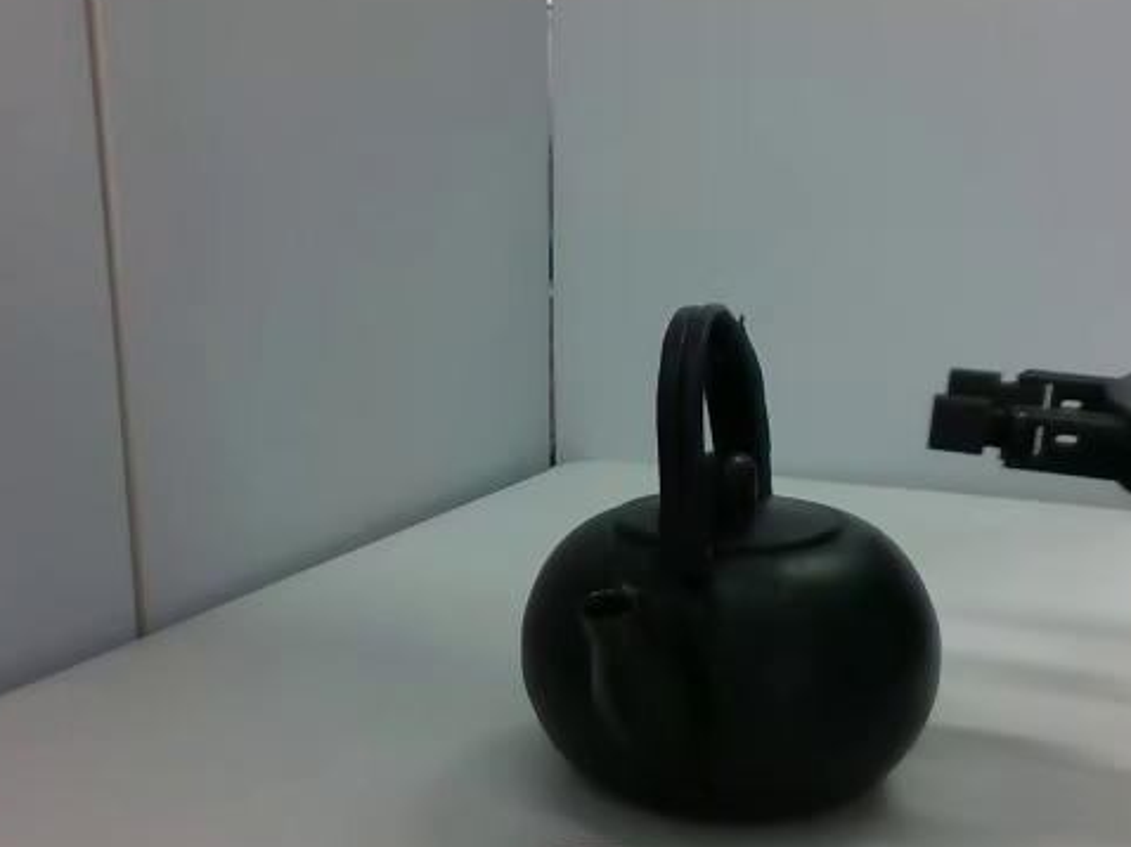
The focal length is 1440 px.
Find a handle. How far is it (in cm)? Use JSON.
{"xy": [711, 363], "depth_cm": 45.1}
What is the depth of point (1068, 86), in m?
0.795
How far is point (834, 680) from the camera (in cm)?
41.7
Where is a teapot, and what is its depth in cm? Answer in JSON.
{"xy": [732, 642], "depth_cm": 41.3}
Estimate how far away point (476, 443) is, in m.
0.885
